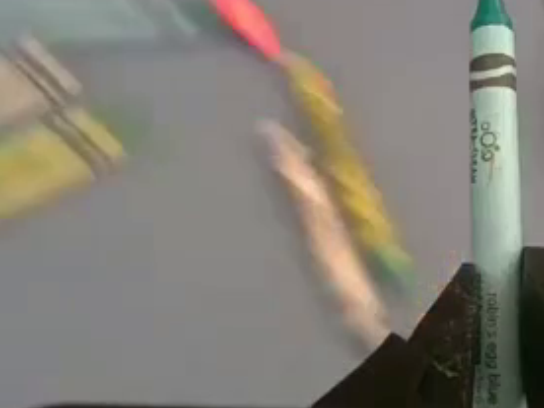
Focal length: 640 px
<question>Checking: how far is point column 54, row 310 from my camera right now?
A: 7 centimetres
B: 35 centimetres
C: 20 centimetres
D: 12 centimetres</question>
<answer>C</answer>
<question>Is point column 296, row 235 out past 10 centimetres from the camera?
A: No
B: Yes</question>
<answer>B</answer>
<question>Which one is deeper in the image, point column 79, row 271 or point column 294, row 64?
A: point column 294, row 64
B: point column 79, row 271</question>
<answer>A</answer>
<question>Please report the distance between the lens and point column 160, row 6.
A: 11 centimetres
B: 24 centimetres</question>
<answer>B</answer>
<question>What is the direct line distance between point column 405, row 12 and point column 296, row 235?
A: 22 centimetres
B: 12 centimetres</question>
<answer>B</answer>
